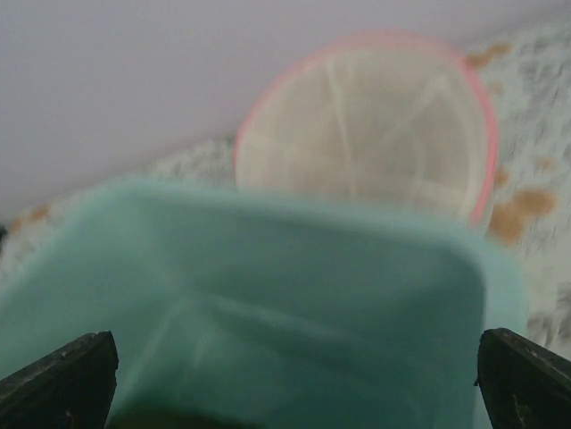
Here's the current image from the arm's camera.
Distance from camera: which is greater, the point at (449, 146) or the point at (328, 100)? the point at (328, 100)
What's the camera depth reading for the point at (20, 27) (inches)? 14.2 inches
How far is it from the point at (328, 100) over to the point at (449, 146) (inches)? 3.2 inches
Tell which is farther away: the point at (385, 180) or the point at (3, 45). the point at (3, 45)
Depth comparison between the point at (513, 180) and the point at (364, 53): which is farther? the point at (513, 180)
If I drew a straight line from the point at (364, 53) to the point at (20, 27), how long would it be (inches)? 13.0 inches
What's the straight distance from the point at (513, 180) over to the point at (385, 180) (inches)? 6.9 inches
